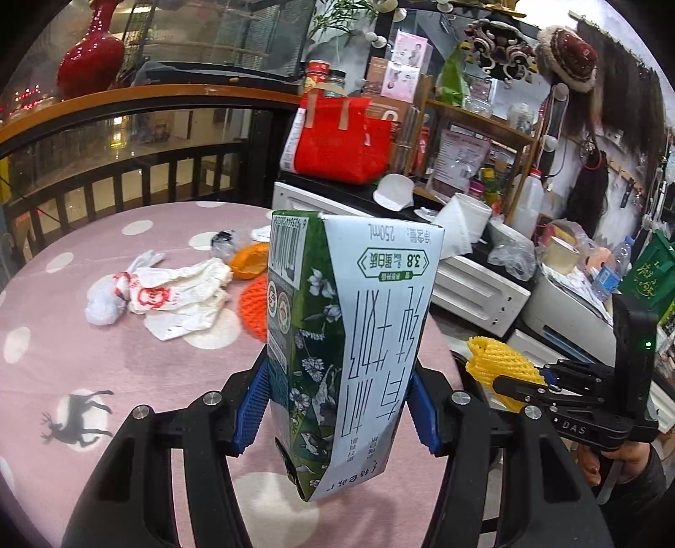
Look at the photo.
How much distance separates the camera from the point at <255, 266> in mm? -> Approx. 335mm
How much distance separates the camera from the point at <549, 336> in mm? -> Approx. 494mm
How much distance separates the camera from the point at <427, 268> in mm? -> Approx. 73mm
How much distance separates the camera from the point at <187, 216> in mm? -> Approx. 472mm
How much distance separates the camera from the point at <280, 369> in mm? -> Approx. 81mm
